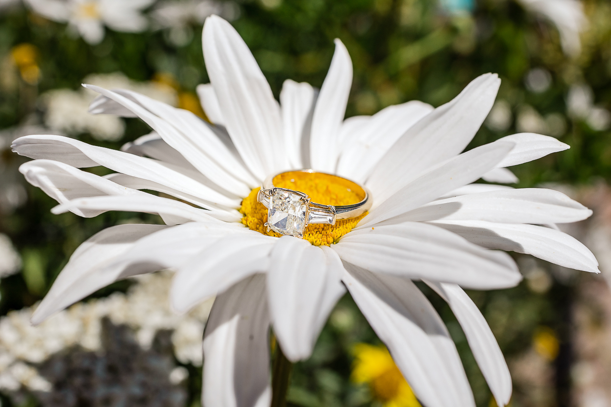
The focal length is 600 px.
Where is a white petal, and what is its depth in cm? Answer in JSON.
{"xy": [116, 163], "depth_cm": 9.5}
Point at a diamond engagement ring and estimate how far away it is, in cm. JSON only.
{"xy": [301, 206], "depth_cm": 10.9}
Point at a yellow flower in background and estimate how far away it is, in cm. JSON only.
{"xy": [26, 62], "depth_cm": 23.1}
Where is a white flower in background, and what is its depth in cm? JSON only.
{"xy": [78, 101], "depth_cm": 19.5}
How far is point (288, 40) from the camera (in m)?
0.230
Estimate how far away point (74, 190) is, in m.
0.094
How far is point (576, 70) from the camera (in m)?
0.256
